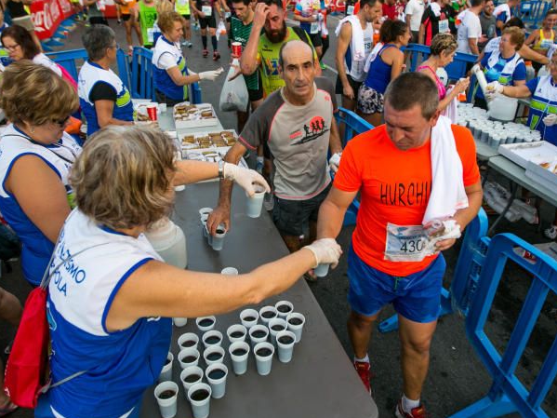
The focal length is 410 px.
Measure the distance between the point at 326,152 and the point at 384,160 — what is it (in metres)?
1.15

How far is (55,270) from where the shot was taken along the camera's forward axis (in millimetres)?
1541

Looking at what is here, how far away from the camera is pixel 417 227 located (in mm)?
2292

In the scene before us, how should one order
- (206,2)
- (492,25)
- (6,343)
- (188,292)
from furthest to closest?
(206,2) → (492,25) → (6,343) → (188,292)

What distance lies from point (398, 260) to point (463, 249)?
1.99 feet

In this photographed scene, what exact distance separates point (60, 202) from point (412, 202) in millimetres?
1931

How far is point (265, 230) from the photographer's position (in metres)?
3.01

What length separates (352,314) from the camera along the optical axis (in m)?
2.81

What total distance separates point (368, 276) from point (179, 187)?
67.1 inches

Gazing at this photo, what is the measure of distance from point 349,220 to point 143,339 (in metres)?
3.46

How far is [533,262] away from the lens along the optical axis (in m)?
1.96

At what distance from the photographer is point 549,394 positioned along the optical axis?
9.66 ft

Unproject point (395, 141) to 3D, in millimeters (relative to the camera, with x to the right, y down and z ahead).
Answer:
(640, -364, 2162)

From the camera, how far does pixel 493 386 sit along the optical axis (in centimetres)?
253

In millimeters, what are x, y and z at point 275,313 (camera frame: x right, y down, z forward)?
(-8, 559, 2204)

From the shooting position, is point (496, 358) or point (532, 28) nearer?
point (496, 358)

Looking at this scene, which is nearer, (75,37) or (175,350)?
(175,350)

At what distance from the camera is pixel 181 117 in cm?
477

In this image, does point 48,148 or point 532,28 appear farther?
point 532,28

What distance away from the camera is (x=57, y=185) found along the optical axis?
2281mm

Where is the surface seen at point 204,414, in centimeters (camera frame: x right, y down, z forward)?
(-30, 86, 173)

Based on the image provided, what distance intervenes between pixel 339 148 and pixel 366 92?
239 centimetres

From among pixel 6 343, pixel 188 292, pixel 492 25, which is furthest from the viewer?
pixel 492 25
